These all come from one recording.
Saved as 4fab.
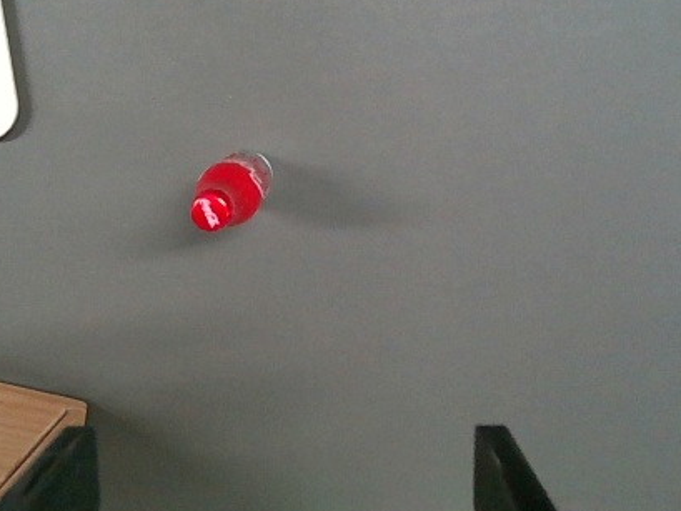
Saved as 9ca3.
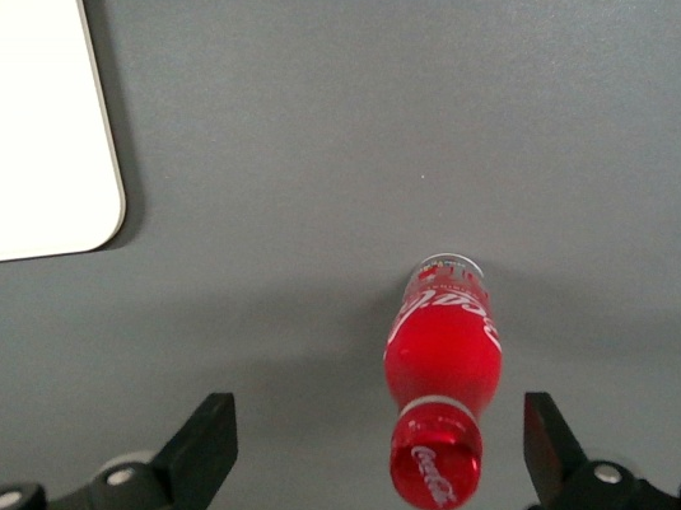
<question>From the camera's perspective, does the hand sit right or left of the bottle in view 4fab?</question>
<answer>right</answer>
